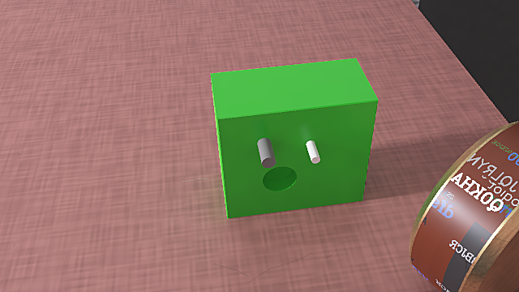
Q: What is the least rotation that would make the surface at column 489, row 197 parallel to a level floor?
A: 37°
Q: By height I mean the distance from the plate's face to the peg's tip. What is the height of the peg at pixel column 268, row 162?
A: 0.6 inches
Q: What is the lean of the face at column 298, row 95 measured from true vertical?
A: 90°
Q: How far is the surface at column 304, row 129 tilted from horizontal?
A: 90°
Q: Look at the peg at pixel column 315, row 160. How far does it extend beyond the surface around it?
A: 0.5 inches
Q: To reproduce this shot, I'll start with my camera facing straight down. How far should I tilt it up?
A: 48°
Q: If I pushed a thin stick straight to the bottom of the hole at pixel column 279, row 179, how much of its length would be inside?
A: 0.4 inches
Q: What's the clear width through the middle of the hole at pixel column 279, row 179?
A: 0.7 inches
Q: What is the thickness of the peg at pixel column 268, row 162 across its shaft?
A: 0.3 inches
